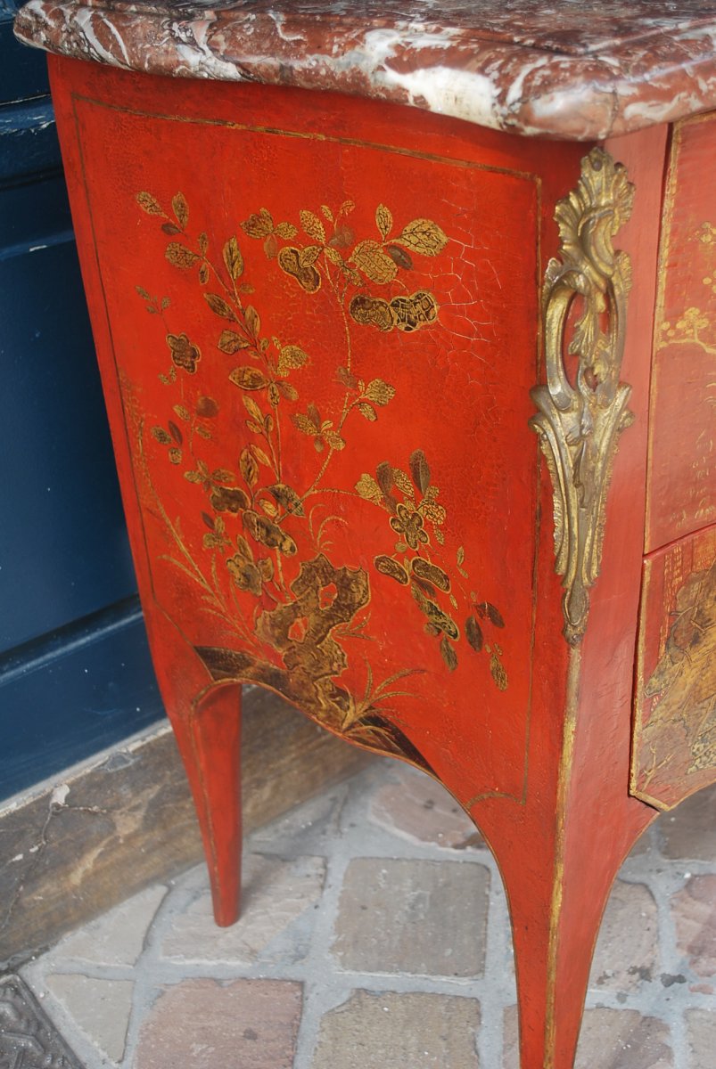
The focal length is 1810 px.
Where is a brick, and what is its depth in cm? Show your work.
Location: (258, 914)
Opposite edges: (166, 957), (325, 869)
Size in the image = sqrt((325 - 166)^2 + (957 - 869)^2) = 182 px
Physical size: about 17.5 cm
Distance from the camera = focal length * physical size / size in the image = 1810 * 17.5 / 182 = 174.0 cm
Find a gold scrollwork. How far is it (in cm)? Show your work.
Location: (594, 379)
Opposite edges: (572, 645), (594, 149)
Size in the image = sqrt((594 - 572)^2 + (645 - 149)^2) = 496 px
Physical size: about 29.9 cm
Distance from the camera = focal length * physical size / size in the image = 1810 * 29.9 / 496 = 109.1 cm
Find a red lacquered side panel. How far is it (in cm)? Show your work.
Location: (327, 405)
Opposite edges: (231, 90), (466, 795)
Size in the image = sqrt((466 - 231)^2 + (795 - 90)^2) = 743 px
Physical size: about 52.2 cm
Distance from the camera = focal length * physical size / size in the image = 1810 * 52.2 / 743 = 127.2 cm
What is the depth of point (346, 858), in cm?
182.4
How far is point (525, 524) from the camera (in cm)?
115.7
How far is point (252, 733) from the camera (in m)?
1.828
